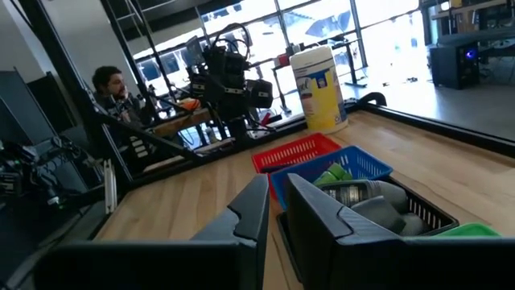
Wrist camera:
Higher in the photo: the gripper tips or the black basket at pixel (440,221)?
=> the gripper tips
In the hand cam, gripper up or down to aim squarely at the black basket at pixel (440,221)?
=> down
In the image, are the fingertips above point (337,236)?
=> yes
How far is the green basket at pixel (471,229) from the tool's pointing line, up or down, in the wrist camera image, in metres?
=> down by 0.089
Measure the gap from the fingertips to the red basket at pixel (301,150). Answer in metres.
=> 0.449
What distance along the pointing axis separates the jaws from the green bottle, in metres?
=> 0.252
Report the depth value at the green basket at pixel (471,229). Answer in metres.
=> 0.220
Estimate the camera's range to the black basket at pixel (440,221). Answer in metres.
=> 0.250
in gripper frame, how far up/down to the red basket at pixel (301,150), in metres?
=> down by 0.149
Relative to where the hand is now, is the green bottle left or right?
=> right
